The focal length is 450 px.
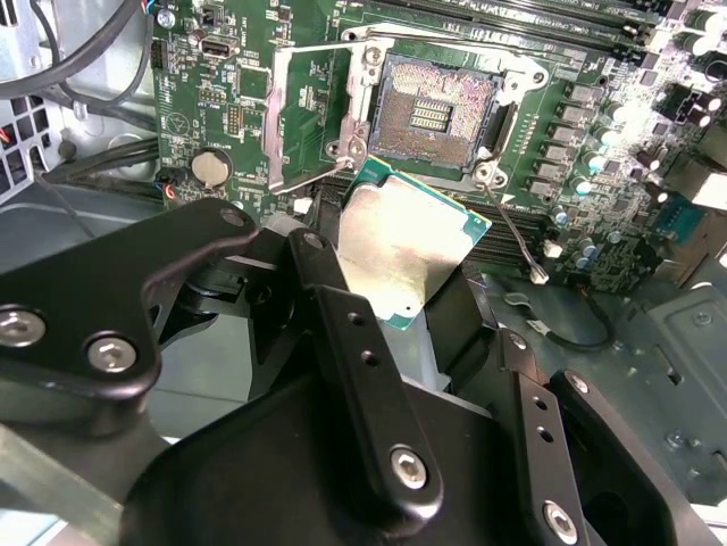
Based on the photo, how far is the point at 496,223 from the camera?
26.8 cm

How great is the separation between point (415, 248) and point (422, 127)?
11.1cm

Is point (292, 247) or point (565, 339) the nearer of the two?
point (292, 247)

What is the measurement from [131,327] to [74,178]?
24.8 centimetres

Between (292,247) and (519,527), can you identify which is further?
(292,247)

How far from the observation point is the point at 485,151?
0.242m

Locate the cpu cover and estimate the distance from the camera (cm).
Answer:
(275, 121), 22.7 cm

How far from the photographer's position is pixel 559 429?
0.089m

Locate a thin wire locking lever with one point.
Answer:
(516, 232)

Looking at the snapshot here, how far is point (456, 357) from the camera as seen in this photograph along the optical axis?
0.435ft

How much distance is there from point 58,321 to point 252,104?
19.4 centimetres

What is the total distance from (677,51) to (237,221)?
8.92 inches

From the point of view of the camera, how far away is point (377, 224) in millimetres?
141

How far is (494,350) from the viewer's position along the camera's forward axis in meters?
0.117

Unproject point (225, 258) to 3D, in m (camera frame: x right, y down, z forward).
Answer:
(-0.031, -0.002, 0.104)

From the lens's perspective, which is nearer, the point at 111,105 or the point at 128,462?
the point at 128,462

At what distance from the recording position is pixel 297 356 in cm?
9.6

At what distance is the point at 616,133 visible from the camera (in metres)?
0.233

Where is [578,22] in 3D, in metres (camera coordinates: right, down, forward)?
(0.100, -0.113, 0.204)
